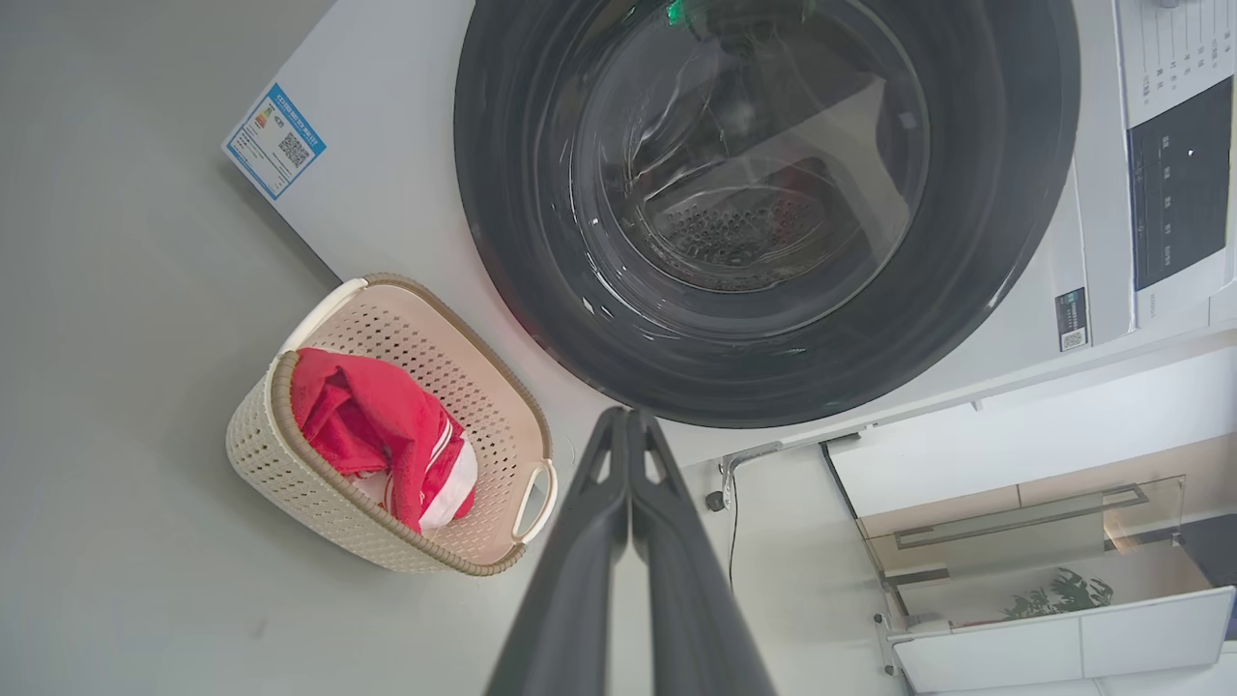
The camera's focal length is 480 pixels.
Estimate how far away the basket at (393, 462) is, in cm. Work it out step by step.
True span ≈ 22.2 cm
Endpoints: (334, 543), (481, 342)
Apparent span = √((481 - 334)² + (543 - 342)²) = 249 px
Depth = focal length × true span / apparent span = 480 × 22.2 / 249 = 42.8 cm
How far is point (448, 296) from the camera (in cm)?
49.5
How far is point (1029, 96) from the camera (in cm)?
30.5
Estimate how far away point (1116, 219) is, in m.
0.349
